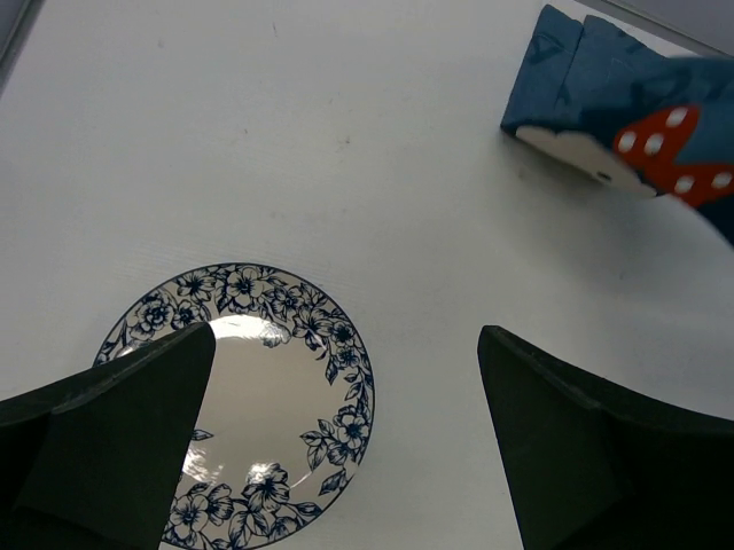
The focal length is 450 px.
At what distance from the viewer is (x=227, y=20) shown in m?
0.425

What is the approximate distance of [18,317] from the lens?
0.338 meters

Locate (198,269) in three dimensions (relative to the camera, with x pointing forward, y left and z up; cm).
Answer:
(35.4, 13.0, 1.0)

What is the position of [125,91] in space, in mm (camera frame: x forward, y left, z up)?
(390, 208, 168)

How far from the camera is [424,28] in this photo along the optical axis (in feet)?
1.562

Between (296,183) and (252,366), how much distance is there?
0.167 metres

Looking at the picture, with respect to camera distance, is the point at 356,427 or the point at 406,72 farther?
the point at 406,72

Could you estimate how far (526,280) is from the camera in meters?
0.449

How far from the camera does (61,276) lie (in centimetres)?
35.0

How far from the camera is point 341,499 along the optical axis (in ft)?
1.206

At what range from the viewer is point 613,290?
47.2cm

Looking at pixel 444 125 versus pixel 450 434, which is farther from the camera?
pixel 444 125

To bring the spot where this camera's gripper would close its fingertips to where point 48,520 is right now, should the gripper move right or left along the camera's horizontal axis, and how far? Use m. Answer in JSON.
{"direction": "left", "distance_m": 0.046}

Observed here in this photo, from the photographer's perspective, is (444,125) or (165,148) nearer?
(165,148)

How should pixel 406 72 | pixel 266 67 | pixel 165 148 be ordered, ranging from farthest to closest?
pixel 406 72
pixel 266 67
pixel 165 148

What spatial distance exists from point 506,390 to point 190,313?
11.74 inches

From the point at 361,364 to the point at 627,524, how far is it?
313 millimetres

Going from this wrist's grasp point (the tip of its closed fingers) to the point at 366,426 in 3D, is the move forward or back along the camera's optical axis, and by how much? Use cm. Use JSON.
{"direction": "forward", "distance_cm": 21.8}

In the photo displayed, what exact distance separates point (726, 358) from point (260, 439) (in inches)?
20.00

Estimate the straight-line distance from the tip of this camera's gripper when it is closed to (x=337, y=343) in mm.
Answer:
237

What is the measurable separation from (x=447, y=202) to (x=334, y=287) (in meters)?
0.144

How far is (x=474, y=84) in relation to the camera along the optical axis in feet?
1.568

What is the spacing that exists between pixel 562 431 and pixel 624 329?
447 mm

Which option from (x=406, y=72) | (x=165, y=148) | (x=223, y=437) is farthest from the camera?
(x=406, y=72)

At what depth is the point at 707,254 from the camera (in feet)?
1.694

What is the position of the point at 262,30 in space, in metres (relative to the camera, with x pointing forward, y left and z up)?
(0.432, 0.098, 0.245)

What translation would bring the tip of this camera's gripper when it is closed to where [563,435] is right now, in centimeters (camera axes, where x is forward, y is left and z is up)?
(-6.2, -4.5, -1.3)
